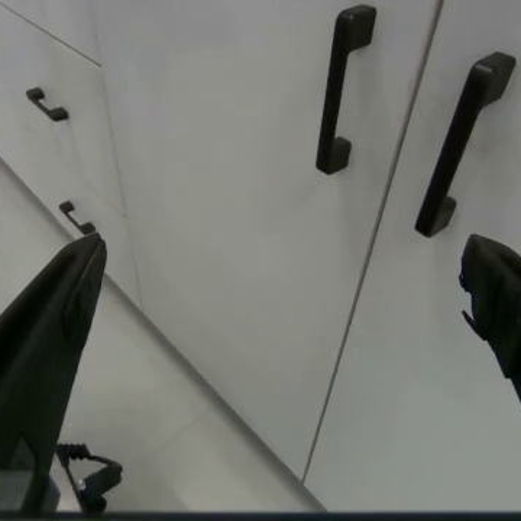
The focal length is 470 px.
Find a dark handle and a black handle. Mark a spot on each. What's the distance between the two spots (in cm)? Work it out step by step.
Dark handle: pixel (65, 207), depth: about 86.1 cm
Black handle: pixel (491, 73), depth: about 20.2 cm
Gap across the image: about 44.6 cm
Depth gap = 86.1 - 20.2 = 65.9 cm
Distance = sqrt(gap across the image^2 + depth gap^2) = sqrt(44.6^2 + 65.9^2) = 79.6 cm
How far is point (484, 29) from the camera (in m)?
0.21
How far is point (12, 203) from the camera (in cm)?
119.0
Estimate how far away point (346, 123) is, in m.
0.30
